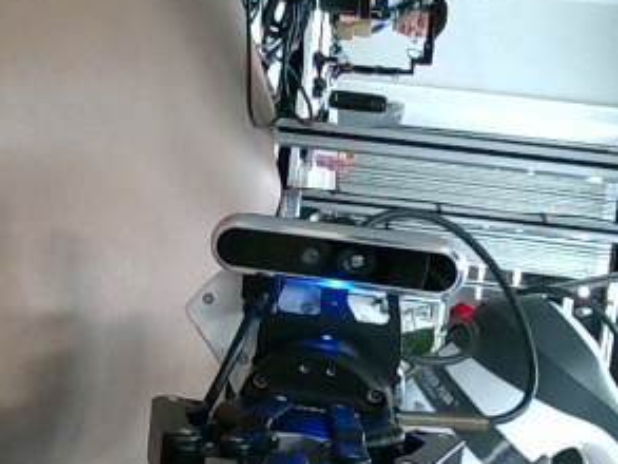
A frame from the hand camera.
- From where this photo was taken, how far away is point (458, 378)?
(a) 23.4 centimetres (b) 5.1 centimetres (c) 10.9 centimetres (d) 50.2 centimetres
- d
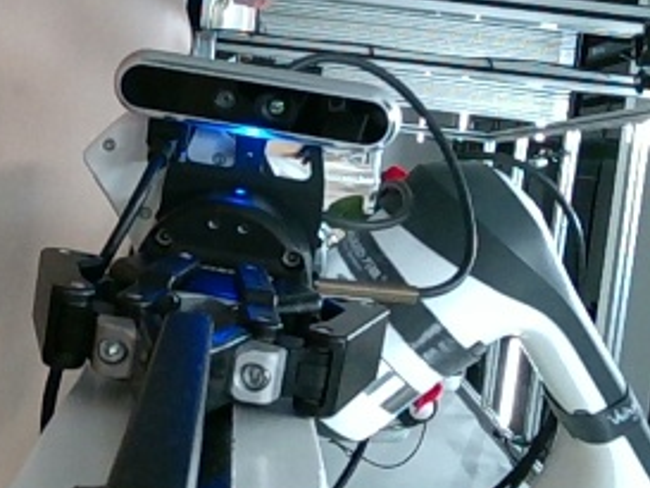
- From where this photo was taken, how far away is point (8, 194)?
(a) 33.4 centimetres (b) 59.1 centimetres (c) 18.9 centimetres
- b
